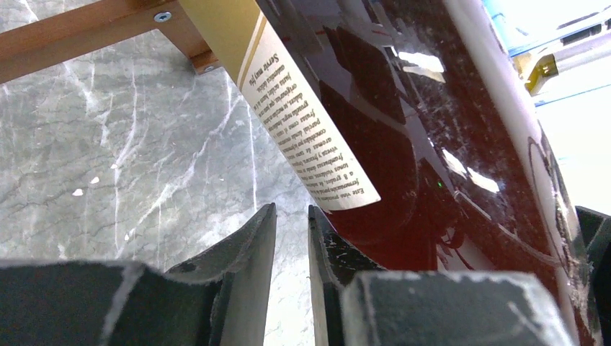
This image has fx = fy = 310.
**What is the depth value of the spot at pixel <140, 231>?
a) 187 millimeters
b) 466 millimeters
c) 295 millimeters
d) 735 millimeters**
a)

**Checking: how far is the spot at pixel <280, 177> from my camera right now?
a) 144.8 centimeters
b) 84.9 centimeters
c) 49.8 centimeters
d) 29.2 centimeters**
d)

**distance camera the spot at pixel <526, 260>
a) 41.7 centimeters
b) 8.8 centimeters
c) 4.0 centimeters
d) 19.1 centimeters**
b)

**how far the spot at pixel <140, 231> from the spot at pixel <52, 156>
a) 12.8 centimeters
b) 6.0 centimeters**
b)

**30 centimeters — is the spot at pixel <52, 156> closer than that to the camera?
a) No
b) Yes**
b)

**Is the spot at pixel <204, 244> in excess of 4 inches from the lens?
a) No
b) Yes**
b)

